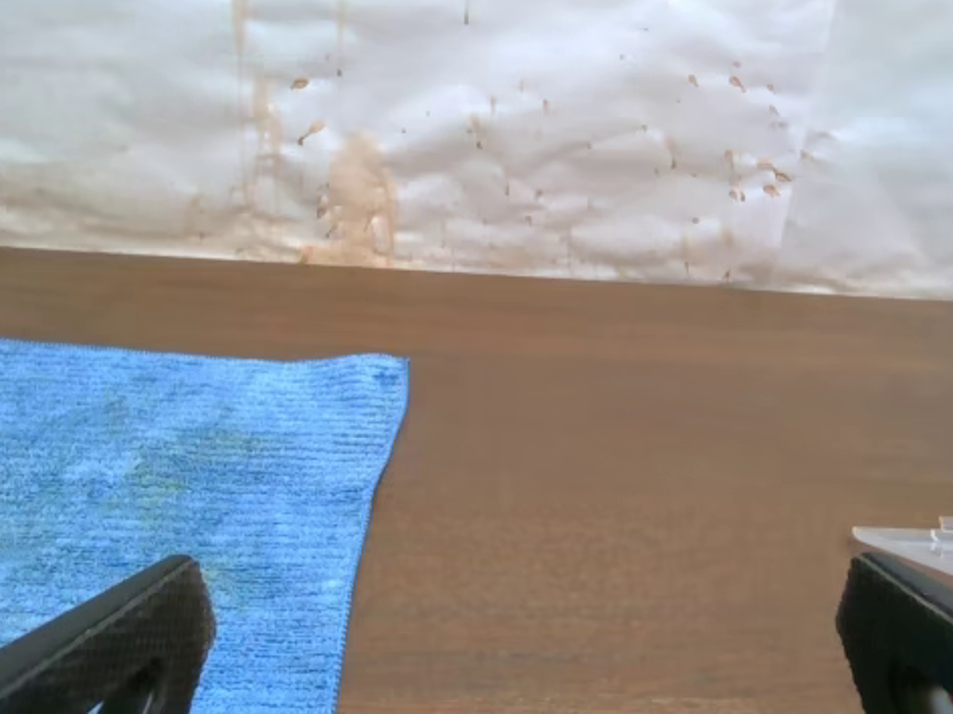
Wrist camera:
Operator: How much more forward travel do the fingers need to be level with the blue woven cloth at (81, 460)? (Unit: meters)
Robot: 0.20 meters
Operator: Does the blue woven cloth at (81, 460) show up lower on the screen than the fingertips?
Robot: no
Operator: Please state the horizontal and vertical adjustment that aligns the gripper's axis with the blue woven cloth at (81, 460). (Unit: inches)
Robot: 10 inches left, 5 inches down
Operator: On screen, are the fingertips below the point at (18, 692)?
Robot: no
